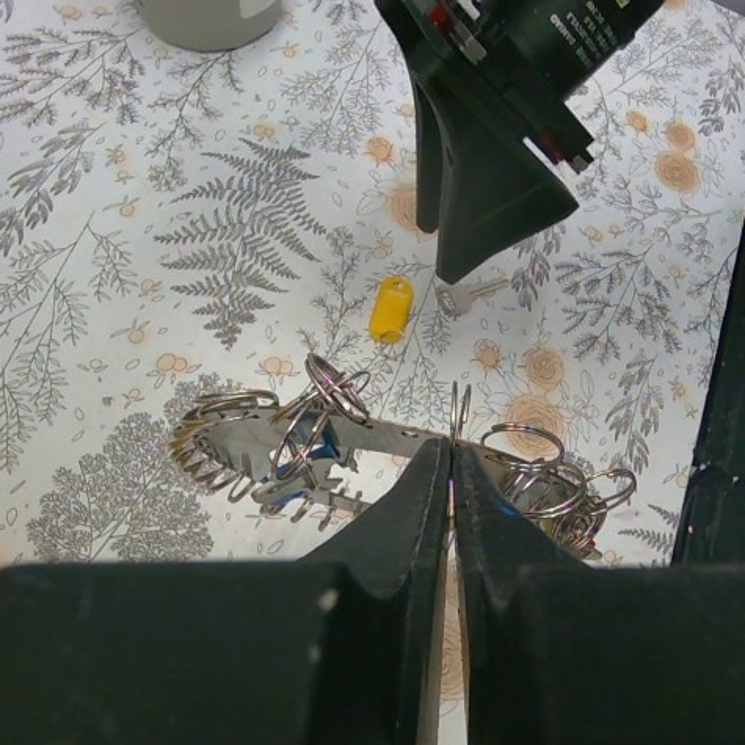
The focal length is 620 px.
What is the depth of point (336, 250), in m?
0.406
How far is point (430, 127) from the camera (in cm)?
30.9
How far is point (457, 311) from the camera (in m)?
0.408
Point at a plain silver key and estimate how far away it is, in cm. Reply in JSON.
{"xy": [457, 298], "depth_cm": 41.2}
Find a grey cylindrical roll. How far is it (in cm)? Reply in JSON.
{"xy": [195, 24], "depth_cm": 42.1}
